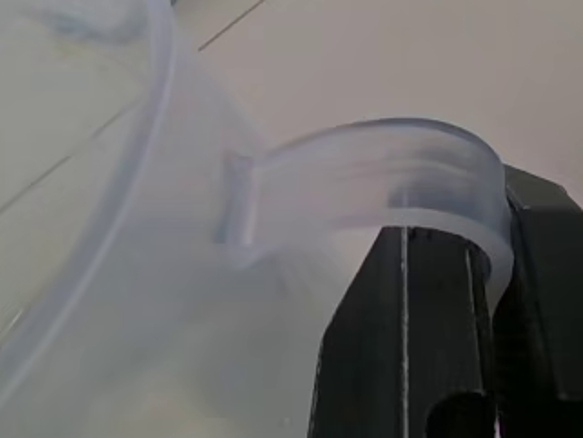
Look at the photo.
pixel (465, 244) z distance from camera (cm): 7.2
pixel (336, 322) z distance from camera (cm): 6.7
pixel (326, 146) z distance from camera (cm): 8.4
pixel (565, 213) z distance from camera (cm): 7.5
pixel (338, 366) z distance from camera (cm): 6.4
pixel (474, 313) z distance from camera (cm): 6.5
